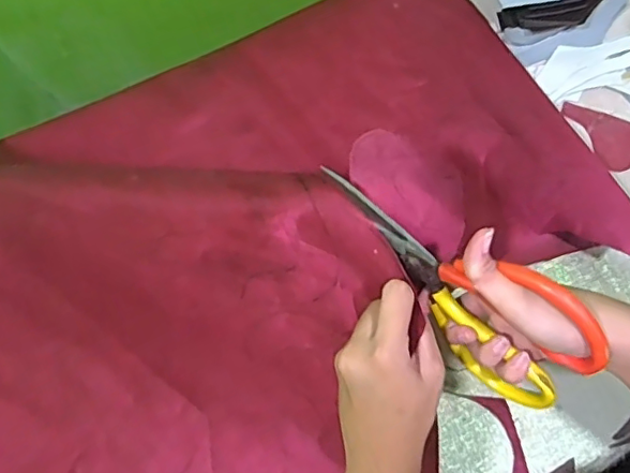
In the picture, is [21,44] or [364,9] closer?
[364,9]

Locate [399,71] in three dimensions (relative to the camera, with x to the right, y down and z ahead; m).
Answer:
(0.099, -0.194, 0.699)

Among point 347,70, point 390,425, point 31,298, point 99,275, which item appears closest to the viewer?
point 390,425

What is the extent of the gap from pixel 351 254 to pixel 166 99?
1.399 ft

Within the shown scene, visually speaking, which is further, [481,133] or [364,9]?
[364,9]

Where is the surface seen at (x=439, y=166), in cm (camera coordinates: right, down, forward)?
(13.9, -7.7, 66.0)

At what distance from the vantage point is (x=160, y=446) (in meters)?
0.615

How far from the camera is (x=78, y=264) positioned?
600 mm

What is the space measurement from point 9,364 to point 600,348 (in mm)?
567

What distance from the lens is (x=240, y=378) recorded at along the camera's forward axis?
1.845ft

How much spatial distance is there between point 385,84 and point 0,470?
0.536 m

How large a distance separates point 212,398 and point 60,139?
33.7cm

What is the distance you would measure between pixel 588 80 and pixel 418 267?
411 millimetres

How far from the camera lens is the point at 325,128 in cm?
70.8

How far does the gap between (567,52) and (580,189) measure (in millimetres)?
200

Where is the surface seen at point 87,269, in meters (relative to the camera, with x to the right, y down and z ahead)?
(-0.199, 0.027, 0.598)

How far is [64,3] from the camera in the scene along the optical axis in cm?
129.7

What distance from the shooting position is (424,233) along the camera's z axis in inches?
16.46

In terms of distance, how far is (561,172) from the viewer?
587mm

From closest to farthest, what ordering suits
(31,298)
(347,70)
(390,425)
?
(390,425) < (31,298) < (347,70)

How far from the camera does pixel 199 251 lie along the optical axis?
505 millimetres

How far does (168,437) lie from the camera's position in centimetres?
61.5

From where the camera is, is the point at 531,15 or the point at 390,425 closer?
the point at 390,425
